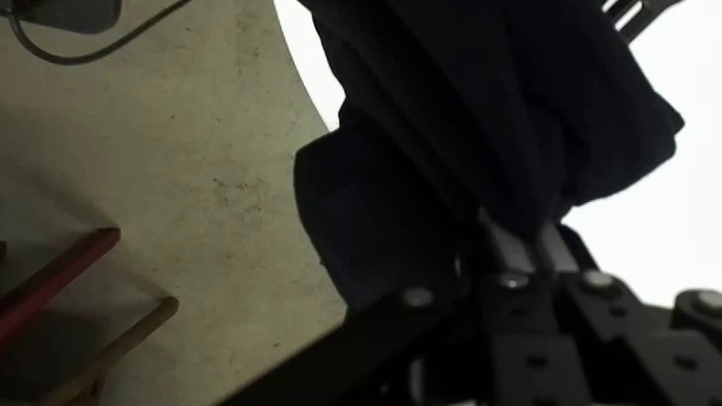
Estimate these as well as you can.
[request] Quick check: how far is the point at x=192, y=71 from the point at x=76, y=80 (m)?
[reply] 0.27 m
[request] Can you tell how far the point at x=420, y=170 is from the camera (m)?
[reply] 0.18 m
[request] The point at x=387, y=129 vs the point at x=192, y=71, which is nearer the lens?
[reply] The point at x=387, y=129
[request] Which lies at a shorter distance from the camera: the point at x=49, y=355 or the point at x=9, y=46?
[reply] The point at x=9, y=46
